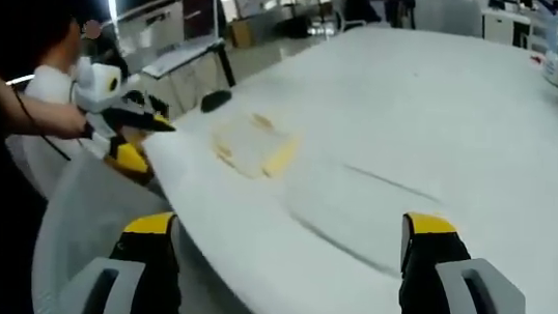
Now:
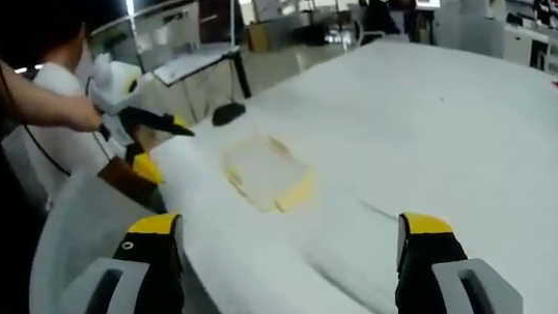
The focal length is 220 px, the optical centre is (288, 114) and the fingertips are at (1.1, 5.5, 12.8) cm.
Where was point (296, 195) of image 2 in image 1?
[282, 161]
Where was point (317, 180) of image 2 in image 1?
[301, 148]
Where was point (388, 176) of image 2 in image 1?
[368, 142]
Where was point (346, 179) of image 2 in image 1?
[328, 146]
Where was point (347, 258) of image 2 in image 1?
[334, 214]
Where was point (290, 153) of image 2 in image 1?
[275, 127]
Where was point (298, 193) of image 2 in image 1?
[283, 159]
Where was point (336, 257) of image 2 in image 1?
[322, 213]
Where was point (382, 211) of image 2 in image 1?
[364, 172]
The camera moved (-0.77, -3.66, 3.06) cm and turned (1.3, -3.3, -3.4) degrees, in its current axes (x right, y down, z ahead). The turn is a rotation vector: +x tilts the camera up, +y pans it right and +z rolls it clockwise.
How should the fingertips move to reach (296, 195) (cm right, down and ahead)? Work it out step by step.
In image 1: (282, 161)
Lens distortion: too large to triangulate
Estimated depth ≈ 30.9 cm
Right of the camera ≈ 1.2 cm
Down from the camera ≈ 12.0 cm
Offset = (right, down, depth) − fingertips = (1.2, 12.0, 30.9) − (1.1, 5.5, 12.8) = (0.1, 6.5, 18.1) cm
Between the fingers? no
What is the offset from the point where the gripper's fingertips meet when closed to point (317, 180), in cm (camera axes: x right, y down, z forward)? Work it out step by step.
In image 1: (301, 148)
Lens distortion: too large to triangulate
Estimated depth ≈ 32.8 cm
Right of the camera ≈ 4.5 cm
Down from the camera ≈ 10.4 cm
Offset = (right, down, depth) − fingertips = (4.5, 10.4, 32.8) − (1.1, 5.5, 12.8) = (3.4, 4.9, 20.0) cm
Between the fingers? no
